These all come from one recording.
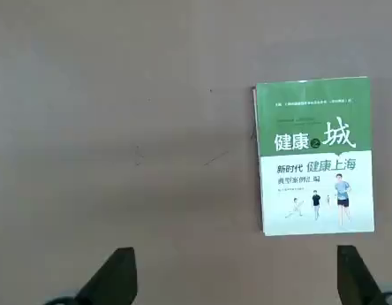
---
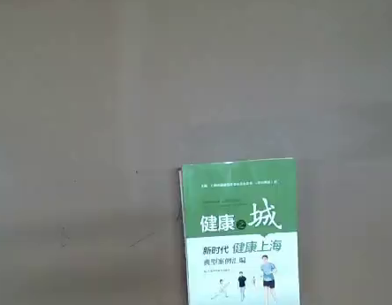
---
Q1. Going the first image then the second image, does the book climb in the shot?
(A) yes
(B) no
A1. (B)

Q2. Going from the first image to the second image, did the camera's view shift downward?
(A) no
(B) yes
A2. (A)

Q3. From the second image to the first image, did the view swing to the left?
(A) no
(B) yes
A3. (B)

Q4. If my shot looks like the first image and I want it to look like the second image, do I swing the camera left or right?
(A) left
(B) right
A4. (B)

